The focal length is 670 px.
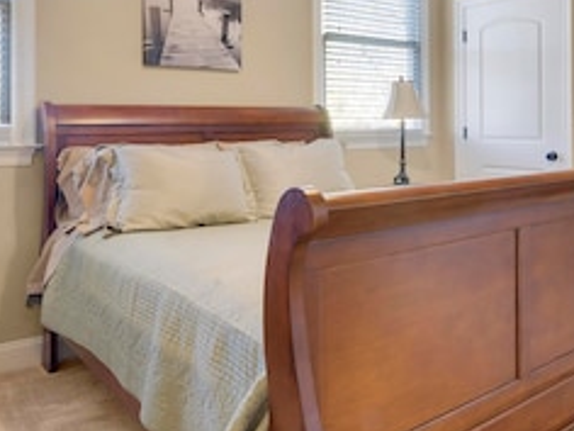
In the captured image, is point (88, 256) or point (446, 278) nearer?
point (446, 278)

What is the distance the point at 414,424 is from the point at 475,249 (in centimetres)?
46

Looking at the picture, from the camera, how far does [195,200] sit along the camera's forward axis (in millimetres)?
3001

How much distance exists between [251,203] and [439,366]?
179 cm

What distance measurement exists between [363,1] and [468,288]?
10.5ft

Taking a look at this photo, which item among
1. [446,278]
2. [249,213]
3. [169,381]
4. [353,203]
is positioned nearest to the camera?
[353,203]

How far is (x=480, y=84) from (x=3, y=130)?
9.97 feet

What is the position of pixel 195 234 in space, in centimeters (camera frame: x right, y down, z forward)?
(-34, 7, 276)

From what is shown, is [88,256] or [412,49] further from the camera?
[412,49]

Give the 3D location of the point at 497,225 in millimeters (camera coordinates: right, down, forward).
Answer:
(578, 24, 1747)

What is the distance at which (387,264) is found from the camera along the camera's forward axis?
4.95 feet

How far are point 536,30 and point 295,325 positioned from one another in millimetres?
3561

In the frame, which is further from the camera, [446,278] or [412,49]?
[412,49]

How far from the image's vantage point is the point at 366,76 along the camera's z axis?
14.8ft

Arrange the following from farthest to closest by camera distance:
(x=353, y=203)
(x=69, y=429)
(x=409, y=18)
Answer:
(x=409, y=18) > (x=69, y=429) > (x=353, y=203)

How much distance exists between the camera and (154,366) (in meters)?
2.02

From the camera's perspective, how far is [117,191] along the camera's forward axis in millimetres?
3012

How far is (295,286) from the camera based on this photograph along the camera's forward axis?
52.7 inches

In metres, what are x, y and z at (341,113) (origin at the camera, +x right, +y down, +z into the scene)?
(0.39, -0.69, 4.41)

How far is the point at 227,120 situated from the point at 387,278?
7.81 feet

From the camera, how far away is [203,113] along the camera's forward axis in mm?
3664

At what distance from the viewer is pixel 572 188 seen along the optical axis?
1.92 metres

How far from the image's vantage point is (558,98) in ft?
13.4
